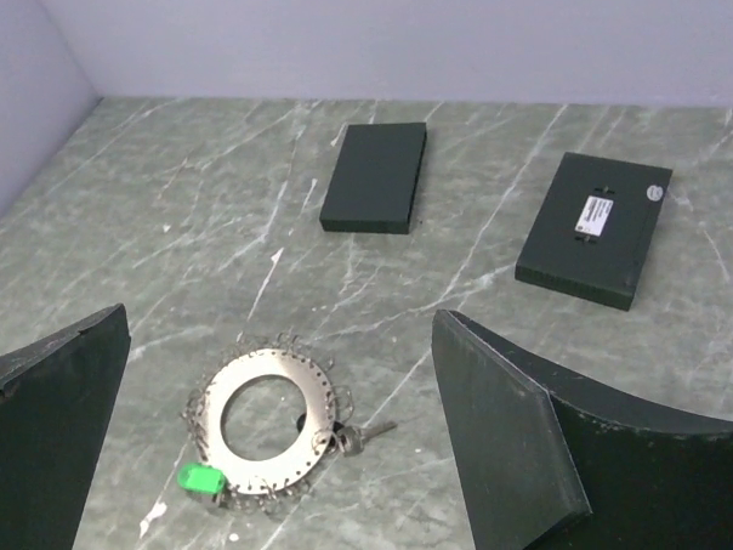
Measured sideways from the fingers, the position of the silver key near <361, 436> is 2.3 inches right.
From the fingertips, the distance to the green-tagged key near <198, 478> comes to 14.8 inches.
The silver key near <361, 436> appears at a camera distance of 18.2 inches.
